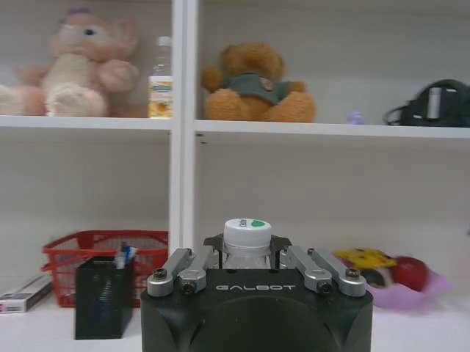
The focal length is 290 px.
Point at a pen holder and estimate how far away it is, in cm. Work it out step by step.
Position in the image: (103, 297)
Edges: (76, 298), (132, 298)
Span in pixels = 132 - 76 = 56 px
Actual span ~ 8.4 cm
Distance = focal length * actual span / span in pixels = 290 * 8.4 / 56 = 43.5 cm
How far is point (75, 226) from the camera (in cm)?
69.1
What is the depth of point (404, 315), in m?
0.52
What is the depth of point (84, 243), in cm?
66.3
